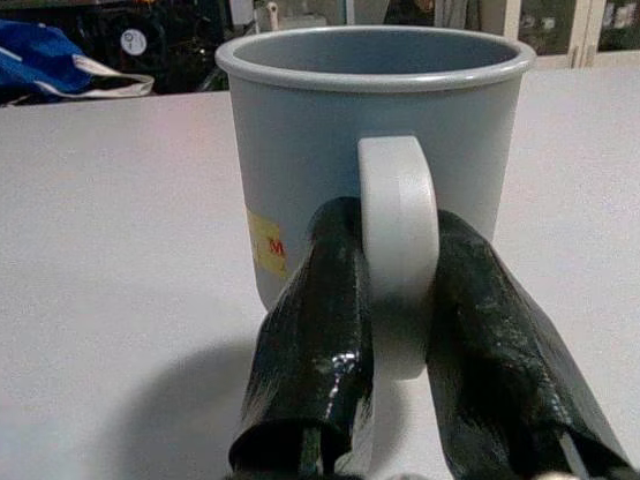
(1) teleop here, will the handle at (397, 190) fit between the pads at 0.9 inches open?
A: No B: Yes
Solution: B
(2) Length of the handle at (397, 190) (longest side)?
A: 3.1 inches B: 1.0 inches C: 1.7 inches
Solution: C
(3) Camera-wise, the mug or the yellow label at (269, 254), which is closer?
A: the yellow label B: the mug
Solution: B
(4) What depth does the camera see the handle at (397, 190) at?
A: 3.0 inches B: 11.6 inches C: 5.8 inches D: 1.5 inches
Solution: A
